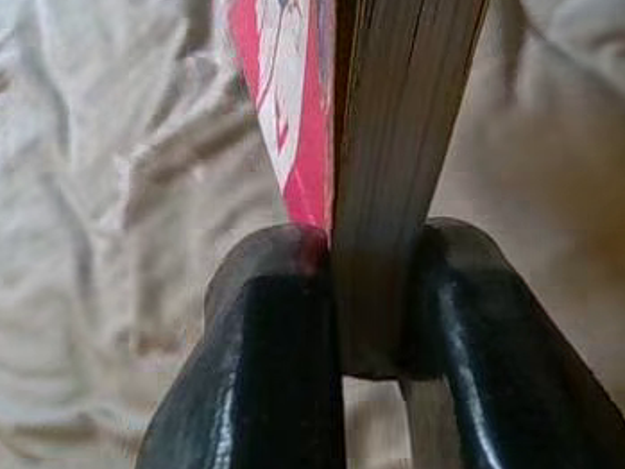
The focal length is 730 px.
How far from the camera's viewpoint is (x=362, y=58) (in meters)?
0.071

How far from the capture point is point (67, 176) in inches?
18.49

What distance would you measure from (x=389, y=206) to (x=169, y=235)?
0.308 meters

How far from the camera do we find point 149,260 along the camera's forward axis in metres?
0.380

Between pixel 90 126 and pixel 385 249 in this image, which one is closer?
pixel 385 249

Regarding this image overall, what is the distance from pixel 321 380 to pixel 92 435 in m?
0.336

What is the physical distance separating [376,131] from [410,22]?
1.2 cm

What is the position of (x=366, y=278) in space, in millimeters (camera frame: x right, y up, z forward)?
(6, -5, 86)

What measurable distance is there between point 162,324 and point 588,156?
0.219 metres

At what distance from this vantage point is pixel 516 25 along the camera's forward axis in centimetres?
27.0

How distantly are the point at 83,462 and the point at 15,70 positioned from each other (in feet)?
1.100

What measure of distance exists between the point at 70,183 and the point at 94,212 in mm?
43

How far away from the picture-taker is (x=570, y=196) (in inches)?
9.30

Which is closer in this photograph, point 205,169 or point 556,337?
point 556,337

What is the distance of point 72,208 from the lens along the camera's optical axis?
17.77 inches

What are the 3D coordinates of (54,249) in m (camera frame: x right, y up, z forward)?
(-0.159, -0.009, 0.450)

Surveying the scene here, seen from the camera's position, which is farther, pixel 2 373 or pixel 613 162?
pixel 2 373

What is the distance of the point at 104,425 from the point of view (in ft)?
1.199

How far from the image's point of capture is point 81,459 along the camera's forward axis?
370 mm

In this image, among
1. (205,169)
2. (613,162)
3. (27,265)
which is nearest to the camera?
(613,162)

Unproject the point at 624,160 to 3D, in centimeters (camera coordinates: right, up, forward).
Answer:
(10.3, 2.4, 22.9)

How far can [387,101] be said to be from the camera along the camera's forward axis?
7.3cm

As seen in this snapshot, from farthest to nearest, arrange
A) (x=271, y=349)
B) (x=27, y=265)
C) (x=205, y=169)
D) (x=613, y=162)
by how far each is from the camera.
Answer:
(x=27, y=265), (x=205, y=169), (x=613, y=162), (x=271, y=349)
